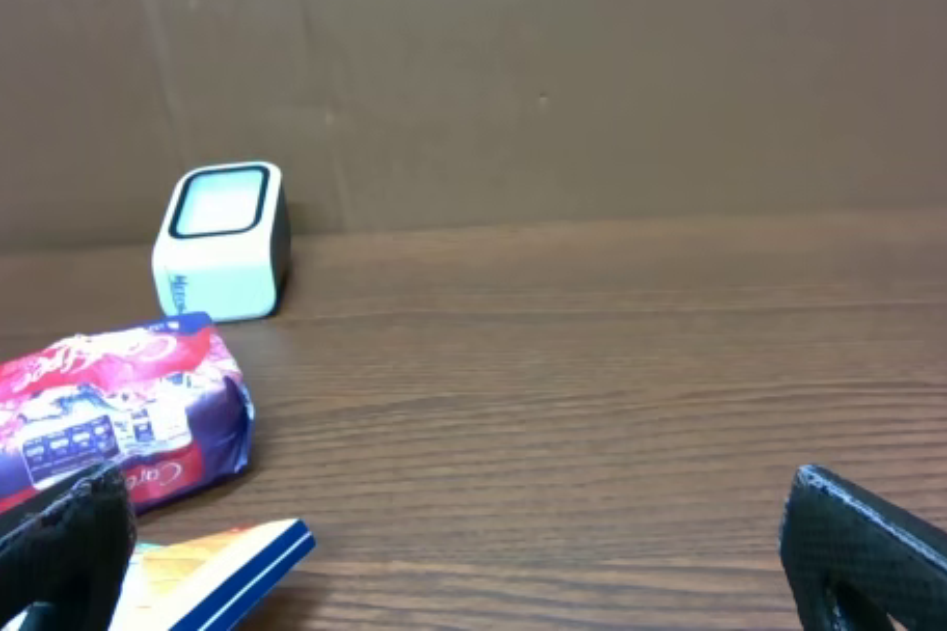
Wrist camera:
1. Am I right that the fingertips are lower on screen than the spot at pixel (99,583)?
no
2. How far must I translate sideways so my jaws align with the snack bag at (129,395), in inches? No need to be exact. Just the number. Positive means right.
-6
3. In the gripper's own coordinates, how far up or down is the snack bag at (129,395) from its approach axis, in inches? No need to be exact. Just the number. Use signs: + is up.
-5
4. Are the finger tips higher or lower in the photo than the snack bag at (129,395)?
lower
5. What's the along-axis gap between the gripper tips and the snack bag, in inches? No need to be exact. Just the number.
8
